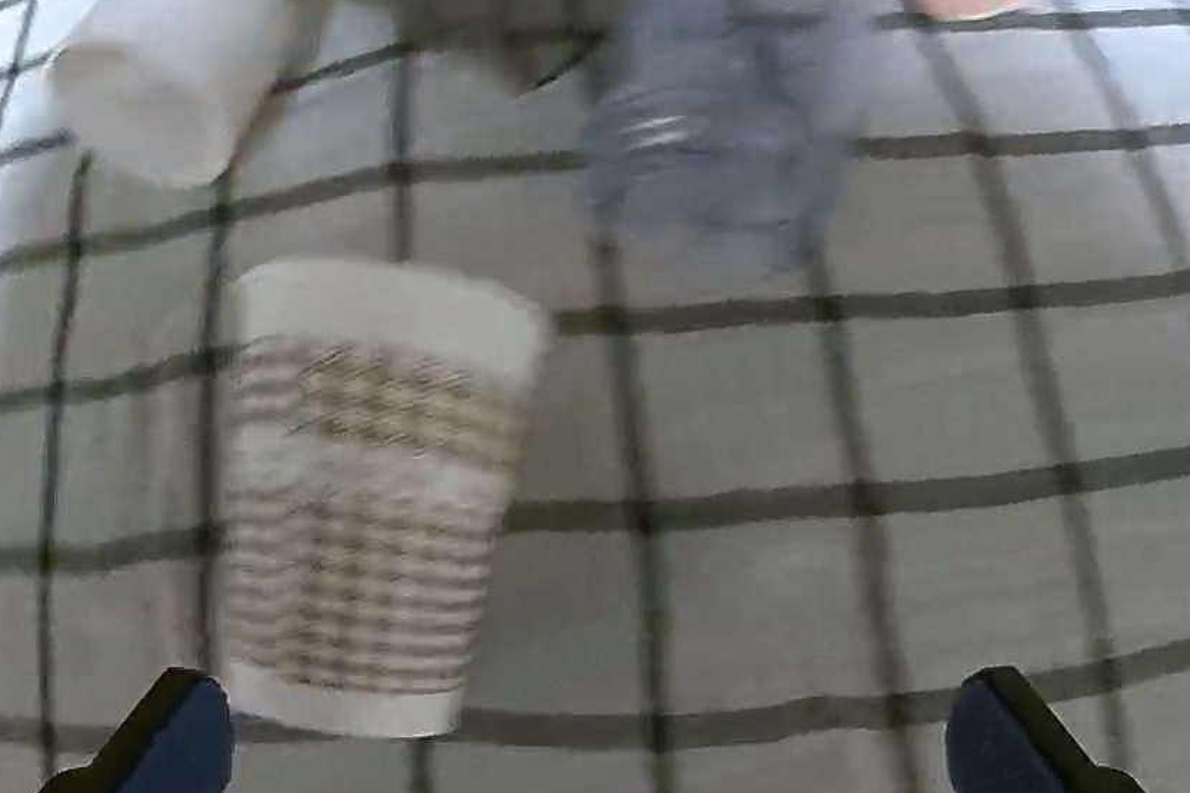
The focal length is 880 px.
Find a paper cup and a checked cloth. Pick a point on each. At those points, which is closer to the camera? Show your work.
Paper cup: at (377, 386), depth ≈ 16.9 cm
Checked cloth: at (1140, 386), depth ≈ 21.6 cm
Comparison: 16.9 < 21.6
Closer to the camera: paper cup
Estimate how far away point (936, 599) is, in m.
0.206
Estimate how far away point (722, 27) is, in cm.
19.6
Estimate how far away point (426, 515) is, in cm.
17.4
